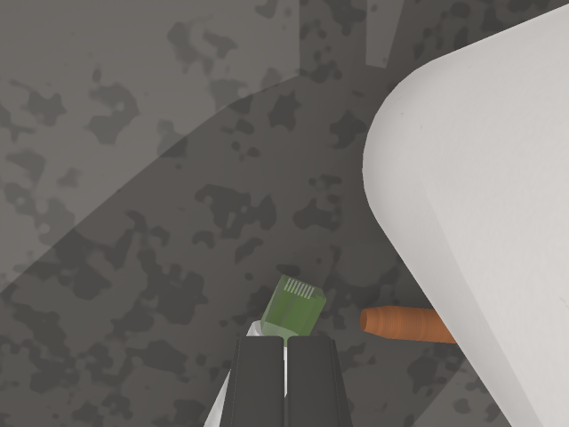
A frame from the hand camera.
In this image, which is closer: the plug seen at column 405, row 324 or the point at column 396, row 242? the point at column 396, row 242
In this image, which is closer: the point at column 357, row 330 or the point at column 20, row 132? the point at column 20, row 132
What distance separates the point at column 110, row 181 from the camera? 4.7 inches
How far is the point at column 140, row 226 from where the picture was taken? 4.8 inches
